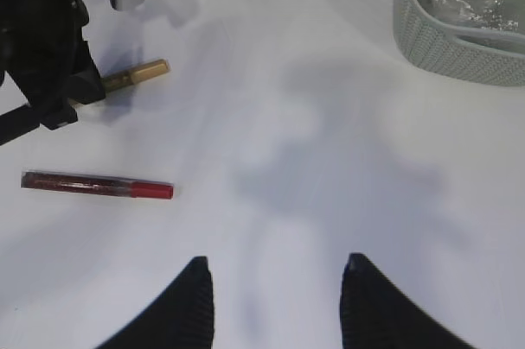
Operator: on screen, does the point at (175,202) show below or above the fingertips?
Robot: Above
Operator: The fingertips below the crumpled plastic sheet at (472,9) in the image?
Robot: Yes
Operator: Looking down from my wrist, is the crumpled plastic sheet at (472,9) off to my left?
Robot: No
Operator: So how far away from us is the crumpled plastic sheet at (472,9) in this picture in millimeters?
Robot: 359 mm
